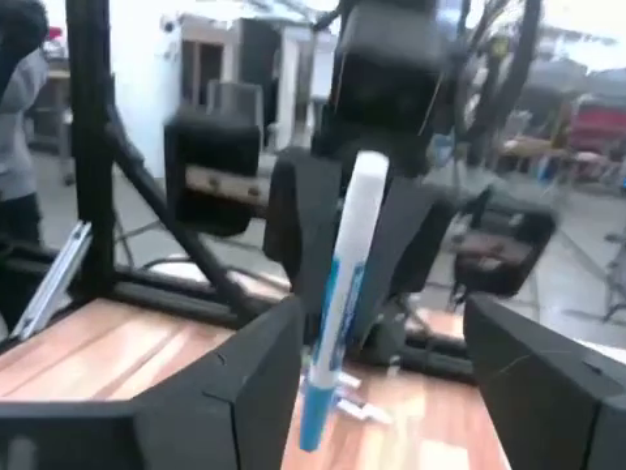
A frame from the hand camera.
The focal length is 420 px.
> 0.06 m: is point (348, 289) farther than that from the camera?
Yes
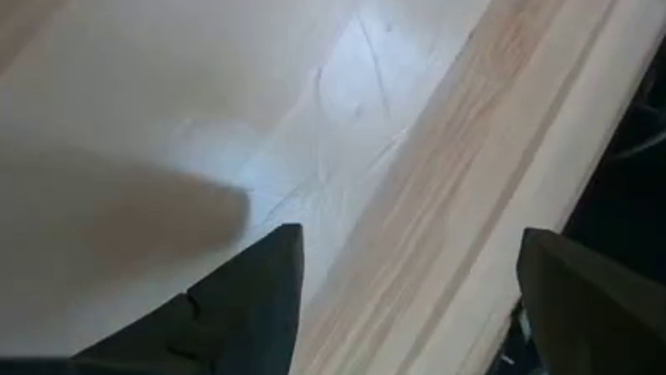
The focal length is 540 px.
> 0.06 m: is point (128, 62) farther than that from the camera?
Yes
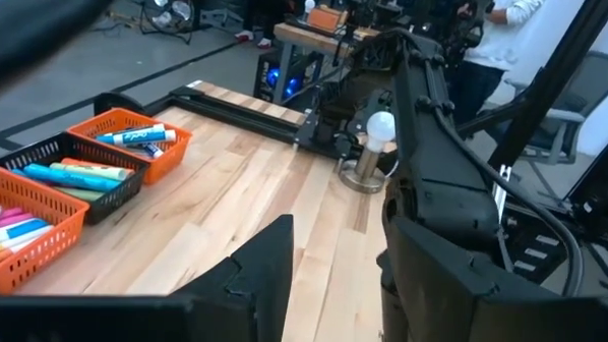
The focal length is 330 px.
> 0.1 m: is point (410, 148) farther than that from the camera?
Yes
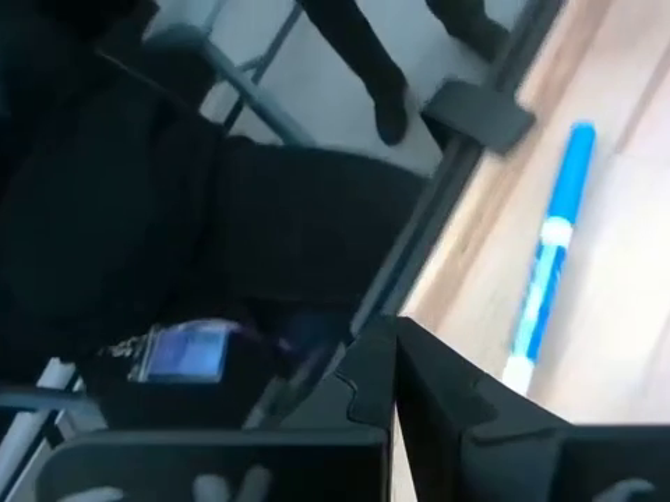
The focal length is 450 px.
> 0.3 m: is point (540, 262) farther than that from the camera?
No
